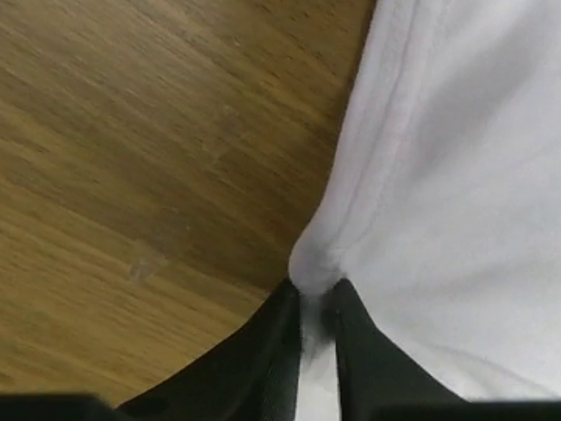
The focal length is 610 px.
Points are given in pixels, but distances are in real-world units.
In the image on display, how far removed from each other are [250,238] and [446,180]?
47 millimetres

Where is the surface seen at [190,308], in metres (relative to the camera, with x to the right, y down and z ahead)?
(-0.023, 0.025, 0.159)

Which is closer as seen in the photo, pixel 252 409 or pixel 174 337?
pixel 252 409

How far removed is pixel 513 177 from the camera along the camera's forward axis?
0.13m

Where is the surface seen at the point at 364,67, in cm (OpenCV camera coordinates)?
(1.7, -2.8, 11.9)

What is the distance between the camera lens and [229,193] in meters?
0.14

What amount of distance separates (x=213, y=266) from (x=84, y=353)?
0.159 feet

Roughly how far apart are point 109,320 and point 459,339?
0.09 meters

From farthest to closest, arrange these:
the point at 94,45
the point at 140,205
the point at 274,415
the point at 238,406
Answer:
1. the point at 140,205
2. the point at 94,45
3. the point at 274,415
4. the point at 238,406

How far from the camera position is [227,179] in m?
0.14

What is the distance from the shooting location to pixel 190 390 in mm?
83

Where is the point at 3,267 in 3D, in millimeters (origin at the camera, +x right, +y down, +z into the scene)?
(-67, 14, 154)

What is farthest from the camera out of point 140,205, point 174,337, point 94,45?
point 174,337

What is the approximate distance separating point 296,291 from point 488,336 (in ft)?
0.18

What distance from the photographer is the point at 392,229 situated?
5.42 inches

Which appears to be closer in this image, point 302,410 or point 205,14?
point 205,14

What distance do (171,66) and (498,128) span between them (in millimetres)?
67

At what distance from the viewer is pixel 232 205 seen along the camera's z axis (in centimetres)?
14.0

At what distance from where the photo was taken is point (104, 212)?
0.471ft

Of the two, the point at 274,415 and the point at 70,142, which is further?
the point at 70,142

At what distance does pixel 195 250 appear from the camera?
0.486ft

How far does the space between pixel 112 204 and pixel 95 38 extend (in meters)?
0.04

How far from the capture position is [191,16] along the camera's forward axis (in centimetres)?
11.7
